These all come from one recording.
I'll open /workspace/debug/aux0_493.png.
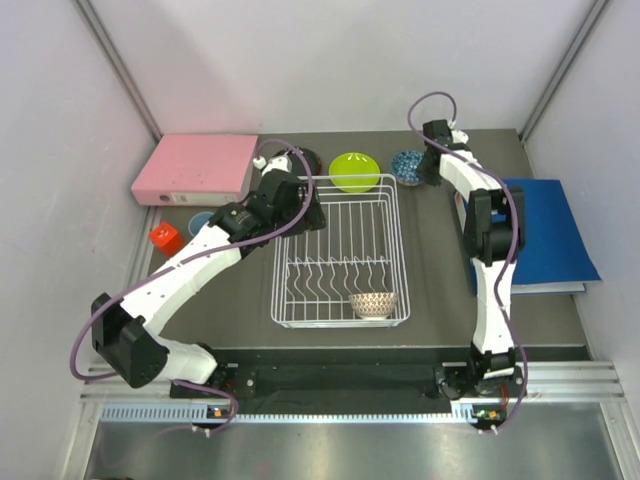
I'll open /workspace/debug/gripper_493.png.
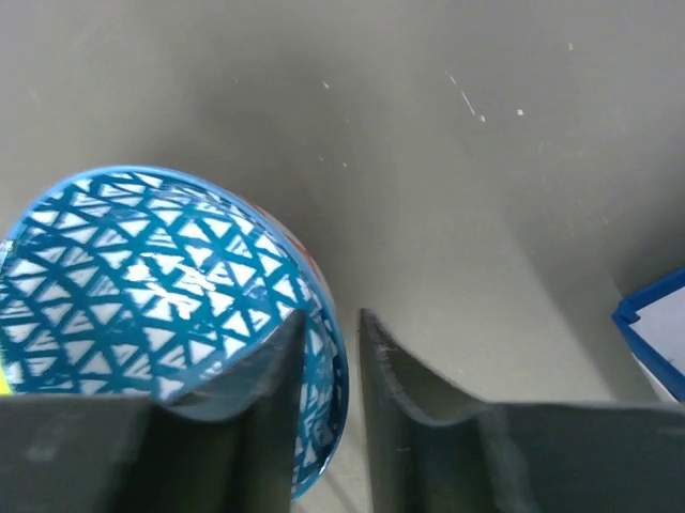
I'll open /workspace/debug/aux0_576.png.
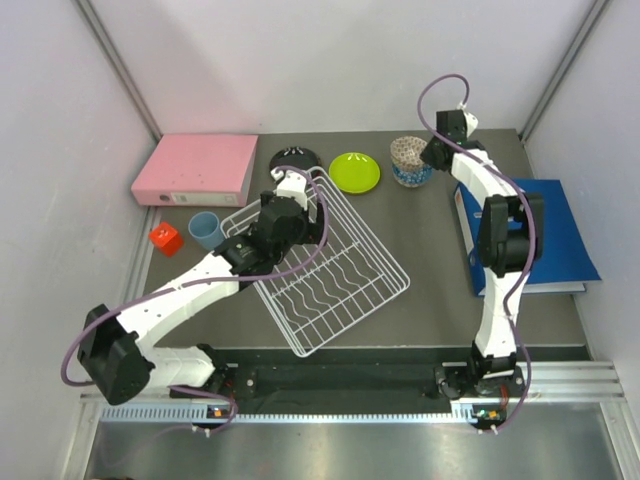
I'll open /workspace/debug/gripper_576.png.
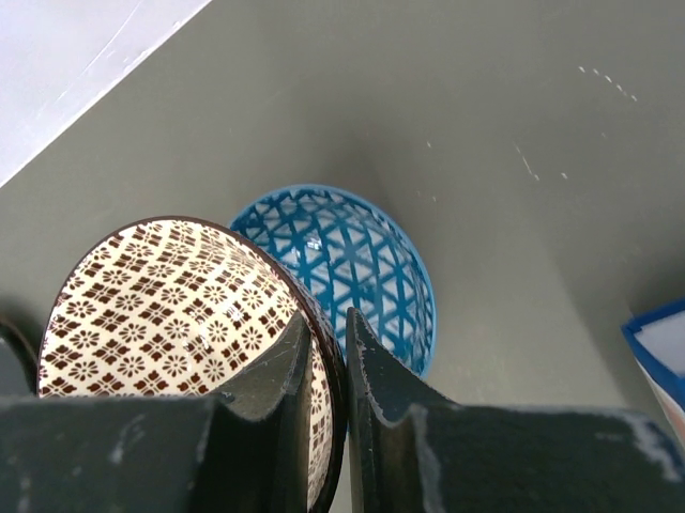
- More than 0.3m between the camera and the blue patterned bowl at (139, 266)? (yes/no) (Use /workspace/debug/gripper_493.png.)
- no
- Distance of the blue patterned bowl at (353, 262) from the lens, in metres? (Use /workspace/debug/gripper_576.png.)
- approximately 0.229m
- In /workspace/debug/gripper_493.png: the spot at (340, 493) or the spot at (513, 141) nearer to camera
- the spot at (513, 141)
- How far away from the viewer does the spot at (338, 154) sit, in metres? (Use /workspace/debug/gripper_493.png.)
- approximately 0.149m
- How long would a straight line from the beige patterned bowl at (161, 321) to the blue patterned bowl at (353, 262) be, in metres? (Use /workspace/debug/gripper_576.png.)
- approximately 0.103m
